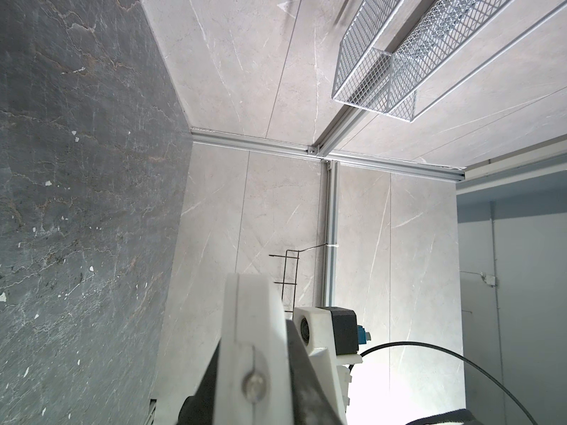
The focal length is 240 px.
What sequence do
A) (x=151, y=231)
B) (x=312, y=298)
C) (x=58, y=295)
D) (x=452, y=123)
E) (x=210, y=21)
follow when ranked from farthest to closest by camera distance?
(x=312, y=298) → (x=452, y=123) → (x=151, y=231) → (x=210, y=21) → (x=58, y=295)

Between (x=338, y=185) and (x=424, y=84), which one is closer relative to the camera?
(x=424, y=84)

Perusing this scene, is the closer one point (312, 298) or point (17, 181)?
point (17, 181)

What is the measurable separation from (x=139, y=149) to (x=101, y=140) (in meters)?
0.10

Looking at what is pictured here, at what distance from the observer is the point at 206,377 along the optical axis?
61 mm

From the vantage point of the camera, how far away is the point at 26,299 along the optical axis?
0.19 m

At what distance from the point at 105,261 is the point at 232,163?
53.1cm

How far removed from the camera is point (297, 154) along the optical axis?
2.649ft

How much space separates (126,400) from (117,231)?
338mm

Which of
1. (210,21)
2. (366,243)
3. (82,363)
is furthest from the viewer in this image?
(366,243)

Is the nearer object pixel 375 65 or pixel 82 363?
pixel 82 363

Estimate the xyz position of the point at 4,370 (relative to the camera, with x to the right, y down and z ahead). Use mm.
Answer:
(-225, 120, 176)

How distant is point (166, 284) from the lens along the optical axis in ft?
2.00

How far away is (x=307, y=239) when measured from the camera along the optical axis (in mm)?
800

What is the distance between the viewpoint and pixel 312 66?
17.98 inches

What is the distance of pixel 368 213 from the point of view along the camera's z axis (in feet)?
2.79

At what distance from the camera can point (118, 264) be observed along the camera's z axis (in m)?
0.34

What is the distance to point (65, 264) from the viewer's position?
226 millimetres

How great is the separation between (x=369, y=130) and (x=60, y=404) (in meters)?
0.76

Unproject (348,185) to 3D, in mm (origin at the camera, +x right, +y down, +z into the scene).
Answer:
(219, -89, 847)

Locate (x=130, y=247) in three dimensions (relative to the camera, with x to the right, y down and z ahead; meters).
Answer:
(-0.251, 0.052, 0.368)

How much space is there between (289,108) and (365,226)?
46.2cm

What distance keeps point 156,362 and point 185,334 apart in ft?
0.34
